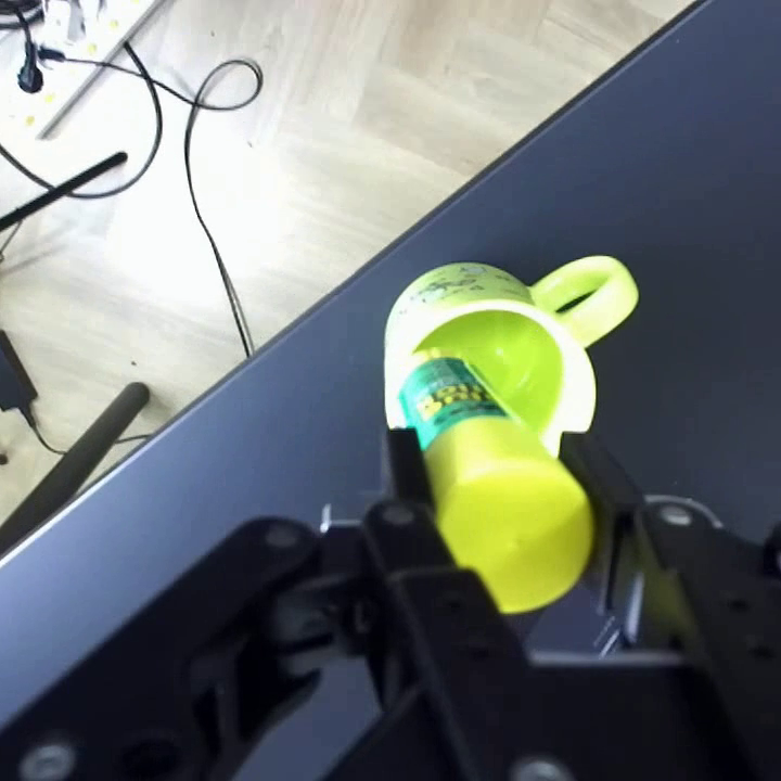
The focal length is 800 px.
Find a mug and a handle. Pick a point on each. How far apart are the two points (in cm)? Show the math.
Mug: pixel (517, 345), depth ≈ 37.9 cm
Handle: pixel (594, 278), depth ≈ 36.2 cm
Offset in the image plane ≈ 4.3 cm
Depth offset = 37.9 − 36.2 = 1.7 cm
Straight-line distance = √(offset in the image plane² + depth offset²) = √(4.3² + 1.7²) = 4.6 cm
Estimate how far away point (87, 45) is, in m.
1.04
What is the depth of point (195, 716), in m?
0.09
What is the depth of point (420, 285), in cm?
39.0
